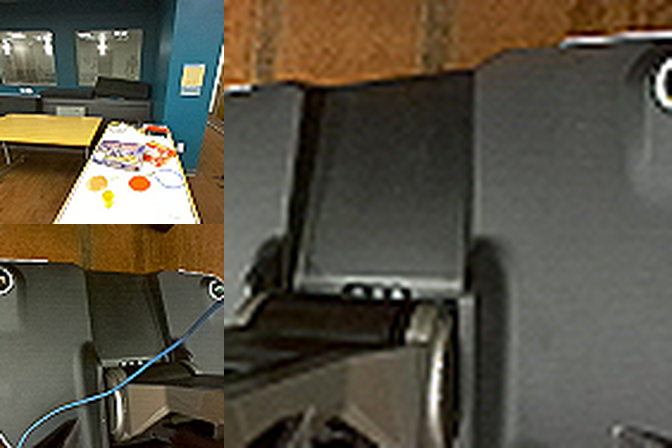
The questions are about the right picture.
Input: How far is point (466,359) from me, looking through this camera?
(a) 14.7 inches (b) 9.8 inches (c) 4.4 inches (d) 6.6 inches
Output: (a) 14.7 inches
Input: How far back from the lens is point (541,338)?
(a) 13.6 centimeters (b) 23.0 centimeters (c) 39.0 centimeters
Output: (c) 39.0 centimeters
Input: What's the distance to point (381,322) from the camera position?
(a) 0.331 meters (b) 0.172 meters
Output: (a) 0.331 meters
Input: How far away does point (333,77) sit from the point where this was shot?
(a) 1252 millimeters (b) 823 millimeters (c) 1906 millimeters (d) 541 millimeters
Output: (b) 823 millimeters
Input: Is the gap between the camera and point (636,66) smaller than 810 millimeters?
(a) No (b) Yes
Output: (b) Yes
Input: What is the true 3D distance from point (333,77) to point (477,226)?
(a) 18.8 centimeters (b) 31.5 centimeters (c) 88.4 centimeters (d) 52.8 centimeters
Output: (d) 52.8 centimeters
